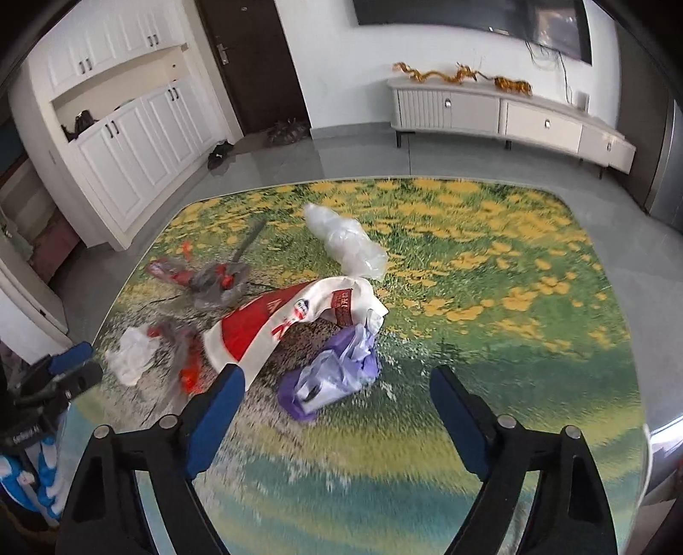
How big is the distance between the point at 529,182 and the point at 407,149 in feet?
2.347

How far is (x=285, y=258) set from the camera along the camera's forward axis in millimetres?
244

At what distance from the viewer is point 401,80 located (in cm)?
108.4

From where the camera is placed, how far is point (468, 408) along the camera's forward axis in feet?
0.245

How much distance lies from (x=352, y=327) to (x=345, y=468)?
0.277 feet

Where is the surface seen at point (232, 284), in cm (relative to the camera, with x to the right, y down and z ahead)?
(-8.6, -1.1, 20.5)

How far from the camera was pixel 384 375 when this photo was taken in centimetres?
15.9

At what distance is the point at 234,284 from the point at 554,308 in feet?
0.850

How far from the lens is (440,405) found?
93mm

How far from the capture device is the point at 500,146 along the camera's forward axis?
1.235m

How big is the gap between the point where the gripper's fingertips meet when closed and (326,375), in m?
0.009

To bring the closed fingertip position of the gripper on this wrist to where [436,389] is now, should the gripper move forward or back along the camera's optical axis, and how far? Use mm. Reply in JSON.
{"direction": "back", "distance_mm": 31}

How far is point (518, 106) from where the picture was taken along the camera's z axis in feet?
2.894

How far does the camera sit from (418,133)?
143.1 centimetres

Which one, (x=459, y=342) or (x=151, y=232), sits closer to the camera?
(x=459, y=342)

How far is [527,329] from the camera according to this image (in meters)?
0.151

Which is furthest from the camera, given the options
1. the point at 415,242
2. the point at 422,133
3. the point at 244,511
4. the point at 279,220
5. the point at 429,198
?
the point at 422,133

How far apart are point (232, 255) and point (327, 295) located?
0.160 meters

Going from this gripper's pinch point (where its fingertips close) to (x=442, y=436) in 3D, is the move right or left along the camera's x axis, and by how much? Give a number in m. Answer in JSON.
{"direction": "right", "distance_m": 0.059}

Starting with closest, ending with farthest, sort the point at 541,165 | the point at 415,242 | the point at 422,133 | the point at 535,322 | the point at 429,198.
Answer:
the point at 535,322 → the point at 415,242 → the point at 429,198 → the point at 541,165 → the point at 422,133

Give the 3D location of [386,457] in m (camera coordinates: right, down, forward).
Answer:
(0.028, 0.091, 0.128)

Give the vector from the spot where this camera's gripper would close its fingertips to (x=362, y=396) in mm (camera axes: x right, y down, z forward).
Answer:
(14, 24, 24)

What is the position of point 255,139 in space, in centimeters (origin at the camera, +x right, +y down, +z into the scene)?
(-75.6, -146.7, 203.1)

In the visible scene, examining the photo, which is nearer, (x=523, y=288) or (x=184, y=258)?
(x=523, y=288)

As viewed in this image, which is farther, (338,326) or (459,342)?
(338,326)

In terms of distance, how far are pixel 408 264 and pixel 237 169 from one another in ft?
6.138

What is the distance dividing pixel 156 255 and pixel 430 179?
387mm
